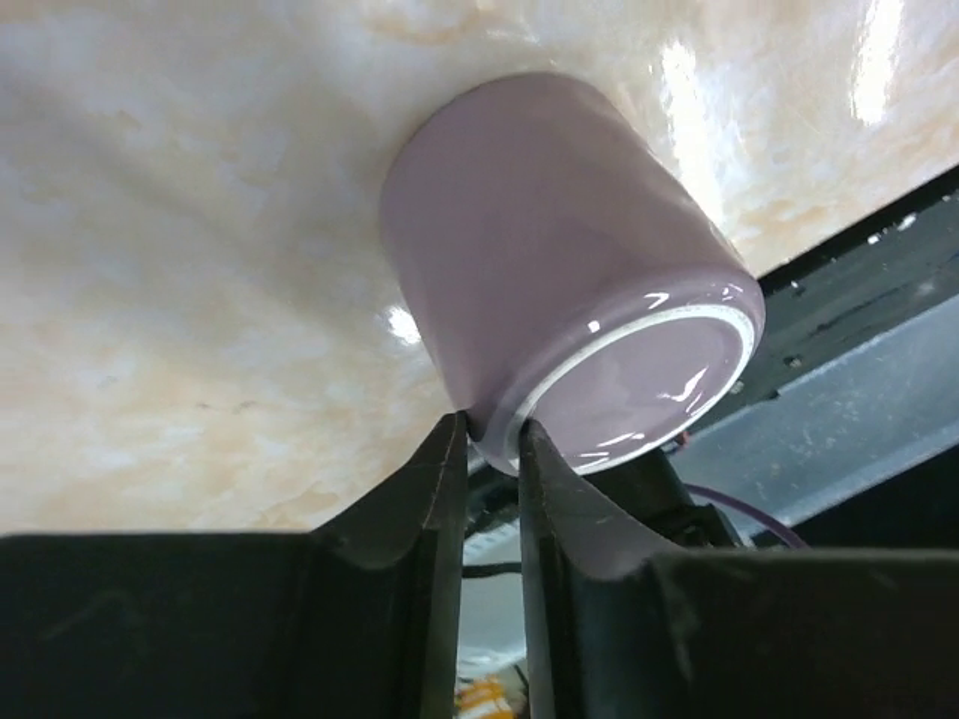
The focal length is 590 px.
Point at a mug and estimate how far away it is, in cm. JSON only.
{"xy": [580, 300], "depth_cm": 12.3}
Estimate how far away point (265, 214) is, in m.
0.170
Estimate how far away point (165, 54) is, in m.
0.131
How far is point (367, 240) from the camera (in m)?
0.191
